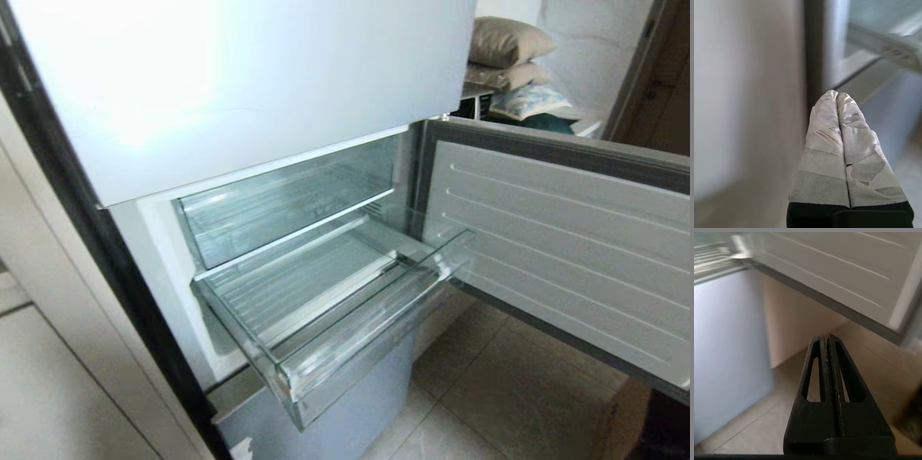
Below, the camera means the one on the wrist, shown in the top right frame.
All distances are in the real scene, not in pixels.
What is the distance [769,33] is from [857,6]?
0.578ft

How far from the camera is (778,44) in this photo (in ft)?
0.98

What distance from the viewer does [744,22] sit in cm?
24.6

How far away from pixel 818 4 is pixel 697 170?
26.4cm

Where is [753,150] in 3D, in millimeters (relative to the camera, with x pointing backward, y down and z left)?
(-368, 58, 87)

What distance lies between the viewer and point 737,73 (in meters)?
0.27

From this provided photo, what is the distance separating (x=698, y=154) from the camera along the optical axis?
28.6cm

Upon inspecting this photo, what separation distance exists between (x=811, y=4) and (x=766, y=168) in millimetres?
284

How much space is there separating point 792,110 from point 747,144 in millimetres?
95

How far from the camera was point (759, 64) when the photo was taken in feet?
0.95

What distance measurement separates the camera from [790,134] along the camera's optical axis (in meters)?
0.43

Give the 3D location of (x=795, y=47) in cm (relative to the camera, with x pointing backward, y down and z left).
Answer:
(-32.3, -9.4, 1.8)

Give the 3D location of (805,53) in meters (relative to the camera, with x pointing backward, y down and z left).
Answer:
(-0.348, -0.092, 0.003)

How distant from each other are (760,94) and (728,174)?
5.17 inches

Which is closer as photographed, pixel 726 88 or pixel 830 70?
pixel 726 88

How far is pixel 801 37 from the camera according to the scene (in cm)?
32.3

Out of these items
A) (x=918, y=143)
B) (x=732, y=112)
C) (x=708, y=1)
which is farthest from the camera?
(x=918, y=143)

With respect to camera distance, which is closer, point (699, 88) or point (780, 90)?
point (699, 88)

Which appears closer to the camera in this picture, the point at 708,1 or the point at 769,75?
the point at 708,1

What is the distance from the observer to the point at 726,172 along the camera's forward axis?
0.34 metres

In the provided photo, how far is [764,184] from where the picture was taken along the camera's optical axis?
441 millimetres

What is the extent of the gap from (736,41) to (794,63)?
0.11 m

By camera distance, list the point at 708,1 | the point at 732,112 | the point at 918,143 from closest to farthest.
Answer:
the point at 708,1, the point at 732,112, the point at 918,143
